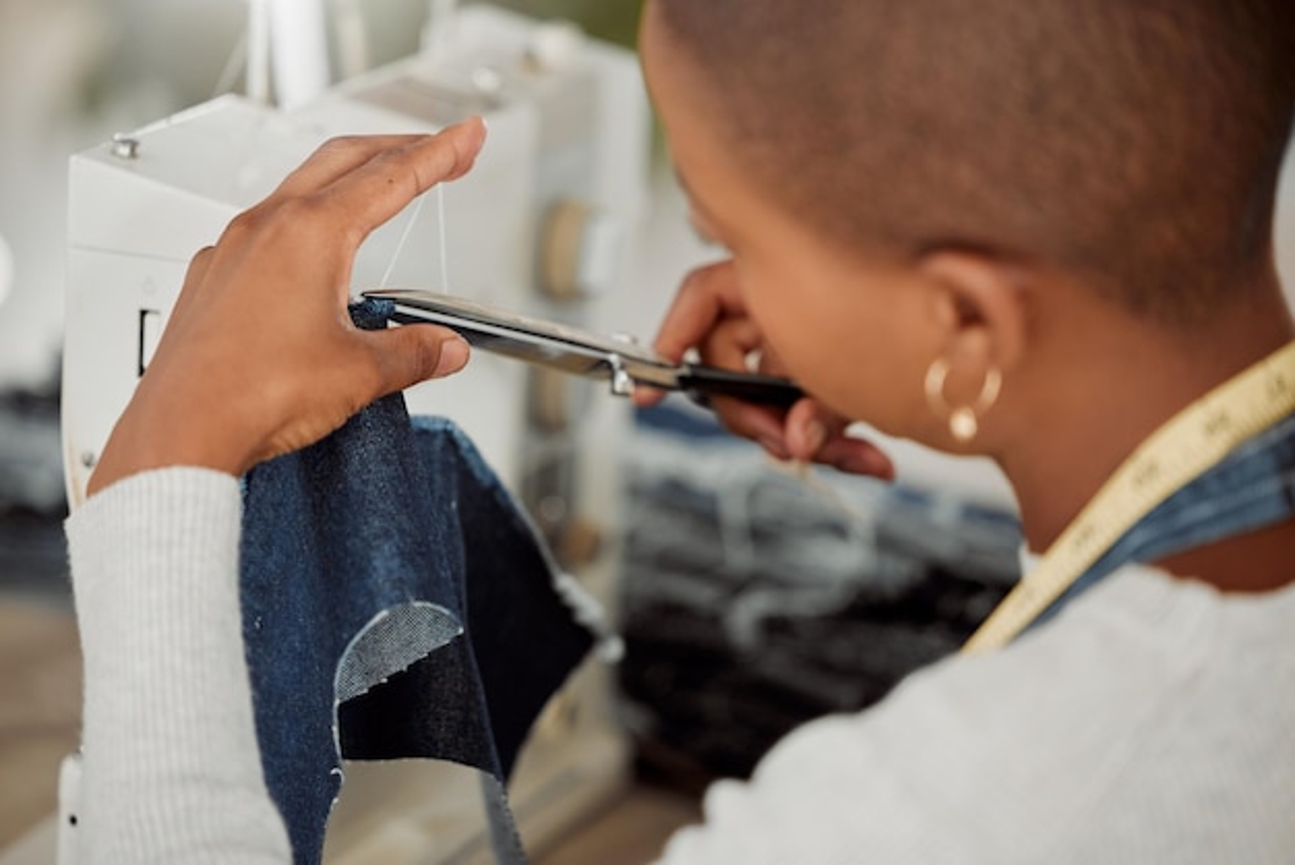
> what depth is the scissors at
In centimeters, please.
The picture puts the scissors at a depth of 92 centimeters.
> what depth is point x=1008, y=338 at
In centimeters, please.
The picture puts point x=1008, y=338 at a depth of 76 centimeters.
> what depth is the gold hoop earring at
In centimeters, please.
The picture puts the gold hoop earring at a depth of 79 centimeters.
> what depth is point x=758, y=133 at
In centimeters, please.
The picture puts point x=758, y=133 at a depth of 76 centimeters.
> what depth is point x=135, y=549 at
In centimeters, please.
The picture puts point x=135, y=549 at a depth of 77 centimeters.
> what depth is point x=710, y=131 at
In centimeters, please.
The picture puts point x=710, y=131 at a depth of 77 centimeters.
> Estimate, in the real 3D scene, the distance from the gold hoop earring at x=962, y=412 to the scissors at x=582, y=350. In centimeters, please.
Measured point to point, the gold hoop earring at x=962, y=412 and the scissors at x=582, y=350 are 18 centimeters apart.
